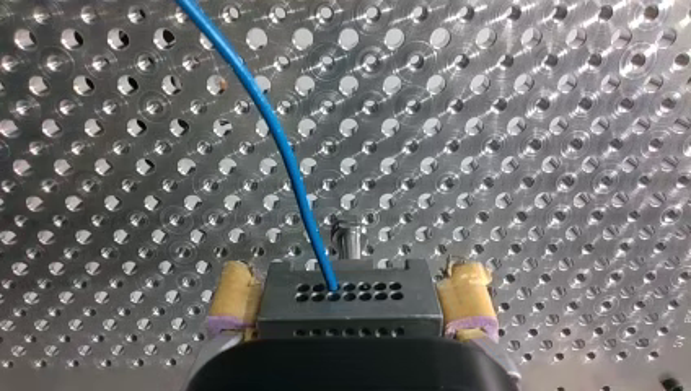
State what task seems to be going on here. A blue cable appears to be getting plugged into, or pulled out of, a hole in a dark grey block.
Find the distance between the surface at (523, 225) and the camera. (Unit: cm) around 26cm
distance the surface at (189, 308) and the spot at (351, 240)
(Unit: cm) around 11cm
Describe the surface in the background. It is a shiny metal sheet covered in rows of round holes.
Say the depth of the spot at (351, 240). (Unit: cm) around 26cm
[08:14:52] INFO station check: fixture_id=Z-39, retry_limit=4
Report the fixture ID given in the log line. Z-39
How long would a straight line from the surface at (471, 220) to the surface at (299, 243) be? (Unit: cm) around 9cm
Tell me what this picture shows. A blue cable runs down to a dark grey block with rows of holes, which sits between two yellowish padded fingers in front of a perforated metal surface.
